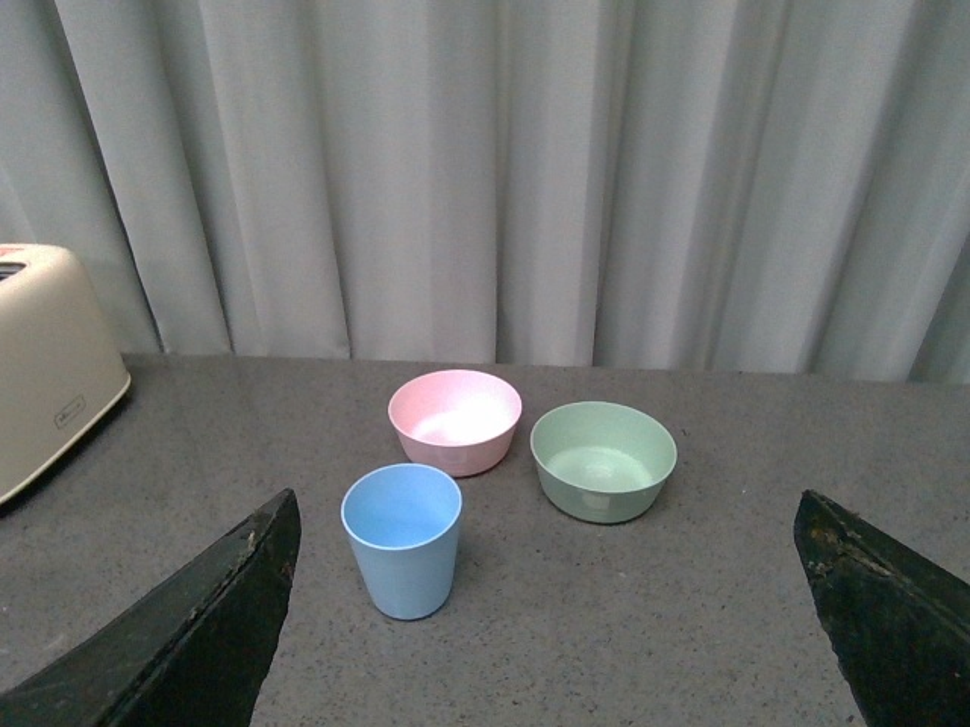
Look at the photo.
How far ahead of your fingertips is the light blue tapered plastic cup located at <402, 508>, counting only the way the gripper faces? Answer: Looks like 246 mm.
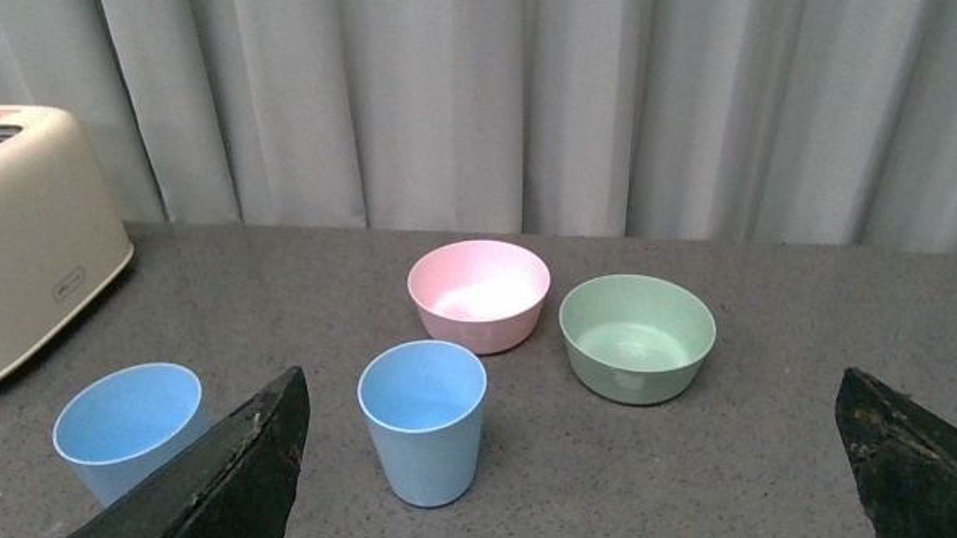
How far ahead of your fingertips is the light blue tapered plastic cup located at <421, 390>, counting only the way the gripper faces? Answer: Looks like 244 mm.
